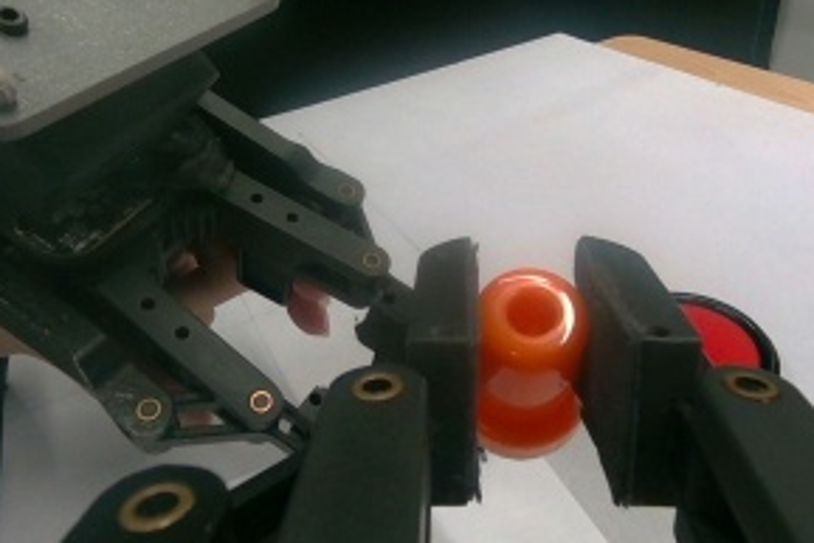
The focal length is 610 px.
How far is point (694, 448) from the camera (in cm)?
7.2
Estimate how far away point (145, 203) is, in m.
0.14
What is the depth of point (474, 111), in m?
0.48
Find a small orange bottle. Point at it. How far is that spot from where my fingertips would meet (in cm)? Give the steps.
Where the fingertips would meet: pixel (520, 302), depth ≈ 11.2 cm
Small orange bottle: pixel (530, 353), depth ≈ 9.1 cm
Ahead = object depth - fingertip depth = 9.1 - 11.2 = -2.1 cm
Right of the fingertips ≈ 0.0 cm
Down from the fingertips ≈ 0.6 cm
Straight-line distance = √(ahead² + right² + down²) = √((-2.1)² + 0.0² + 0.6²) = 2.2 cm
